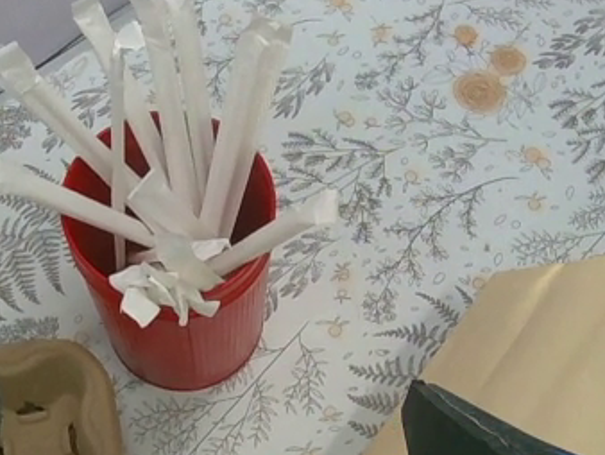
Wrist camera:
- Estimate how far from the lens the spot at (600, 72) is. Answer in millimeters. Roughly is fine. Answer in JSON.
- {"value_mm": 599}
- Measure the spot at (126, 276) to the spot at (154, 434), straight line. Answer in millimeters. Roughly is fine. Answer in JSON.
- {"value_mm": 202}
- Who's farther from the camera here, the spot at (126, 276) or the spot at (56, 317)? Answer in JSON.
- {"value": "spot at (56, 317)"}
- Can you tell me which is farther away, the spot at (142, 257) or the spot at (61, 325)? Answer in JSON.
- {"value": "spot at (61, 325)"}
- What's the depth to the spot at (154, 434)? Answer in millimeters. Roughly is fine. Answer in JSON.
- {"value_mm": 429}
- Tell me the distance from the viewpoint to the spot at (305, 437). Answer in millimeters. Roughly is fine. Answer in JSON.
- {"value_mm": 438}
